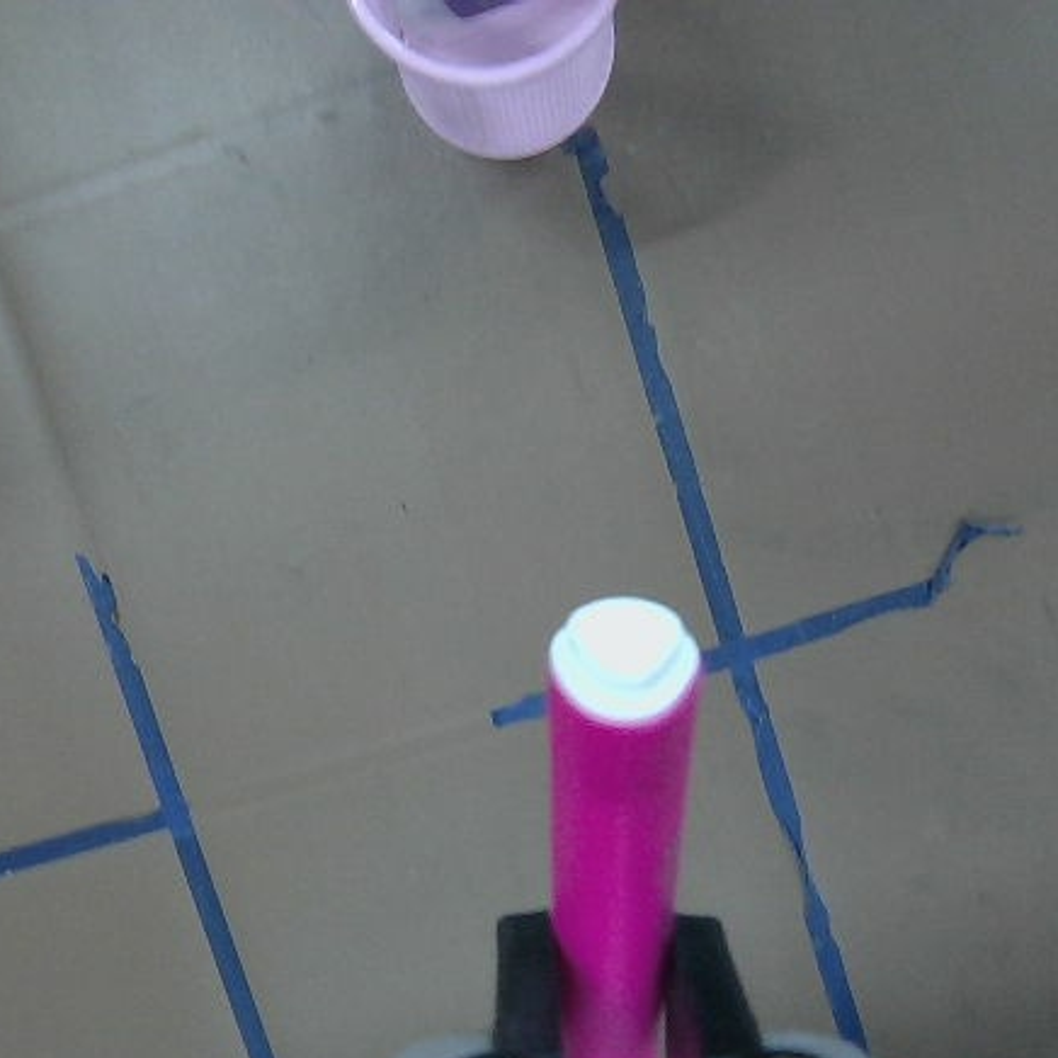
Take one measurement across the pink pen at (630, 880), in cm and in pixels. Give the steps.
Real span ≈ 1.4 cm
Edges: (554, 880), (675, 880)
Span in pixels = 675 − 554 = 121 px
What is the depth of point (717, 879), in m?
0.454
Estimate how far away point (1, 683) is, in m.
0.460
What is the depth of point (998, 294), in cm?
42.4
